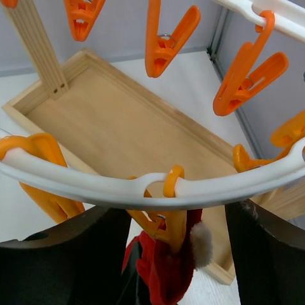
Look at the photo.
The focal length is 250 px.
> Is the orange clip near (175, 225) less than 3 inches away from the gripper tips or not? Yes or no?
Yes.
